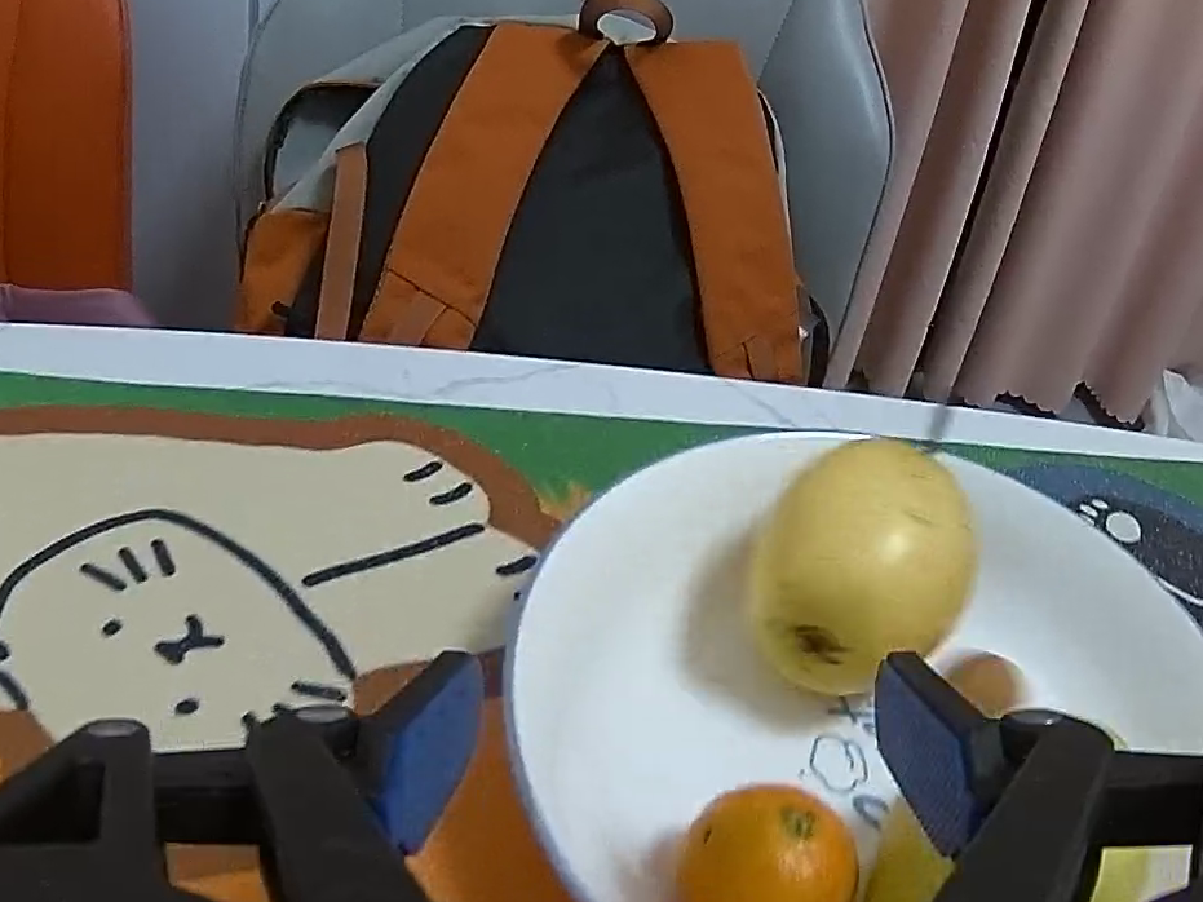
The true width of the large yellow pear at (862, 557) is 5.6 centimeters.
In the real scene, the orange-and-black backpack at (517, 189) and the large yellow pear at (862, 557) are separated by 39.8 centimeters, point to point.
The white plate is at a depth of 23.5 centimeters.
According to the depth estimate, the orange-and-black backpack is 55.9 centimeters from the camera.
